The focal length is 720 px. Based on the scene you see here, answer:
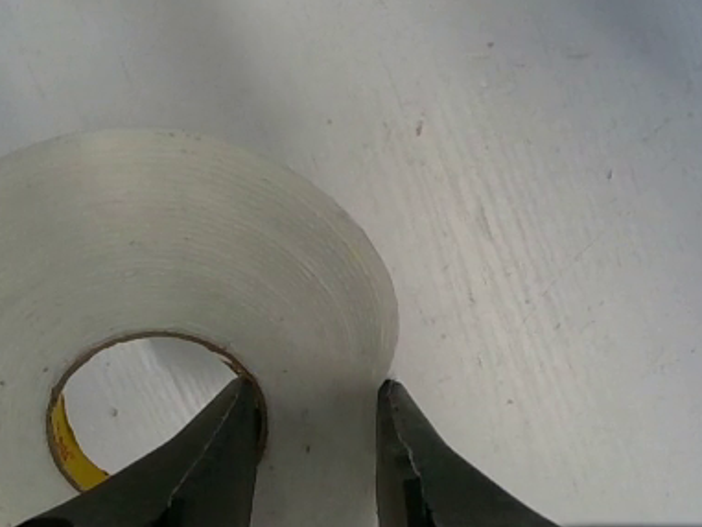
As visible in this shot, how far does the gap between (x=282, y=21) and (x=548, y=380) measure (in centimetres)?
14.6

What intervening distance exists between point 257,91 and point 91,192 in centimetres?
11.9

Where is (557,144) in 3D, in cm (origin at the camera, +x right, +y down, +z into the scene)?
(6.7, -3.8, 23.6)

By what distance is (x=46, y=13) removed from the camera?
229 mm

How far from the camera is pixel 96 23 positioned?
0.230 meters

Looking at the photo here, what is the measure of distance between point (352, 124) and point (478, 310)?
7.4 cm

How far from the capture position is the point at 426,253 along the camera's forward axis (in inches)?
9.43

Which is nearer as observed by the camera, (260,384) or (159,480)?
(159,480)

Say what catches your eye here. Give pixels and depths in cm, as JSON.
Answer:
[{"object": "white tape roll", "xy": [128, 268], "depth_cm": 12.6}]

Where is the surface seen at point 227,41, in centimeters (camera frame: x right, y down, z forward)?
(-3.9, -6.9, 23.1)

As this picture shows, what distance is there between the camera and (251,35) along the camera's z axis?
23.1 cm

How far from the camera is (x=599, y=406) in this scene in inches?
9.70

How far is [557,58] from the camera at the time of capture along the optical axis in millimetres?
233

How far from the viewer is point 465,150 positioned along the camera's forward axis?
23.6 centimetres

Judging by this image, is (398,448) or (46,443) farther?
(46,443)

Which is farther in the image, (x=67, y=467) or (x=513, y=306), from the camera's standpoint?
(x=513, y=306)

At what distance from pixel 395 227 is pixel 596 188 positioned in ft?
0.219

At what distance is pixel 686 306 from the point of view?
9.57 inches
